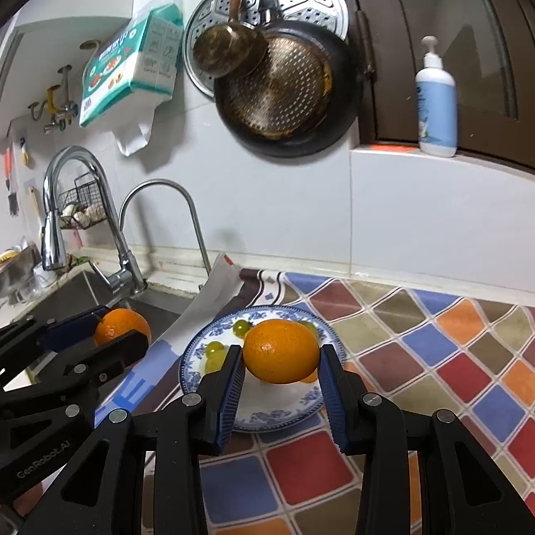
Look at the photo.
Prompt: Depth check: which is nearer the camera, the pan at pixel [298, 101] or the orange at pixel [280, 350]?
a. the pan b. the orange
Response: b.

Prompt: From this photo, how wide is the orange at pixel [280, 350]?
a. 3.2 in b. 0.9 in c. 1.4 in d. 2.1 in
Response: c.

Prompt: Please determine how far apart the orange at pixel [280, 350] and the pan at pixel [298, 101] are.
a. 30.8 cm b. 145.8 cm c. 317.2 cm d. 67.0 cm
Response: a.

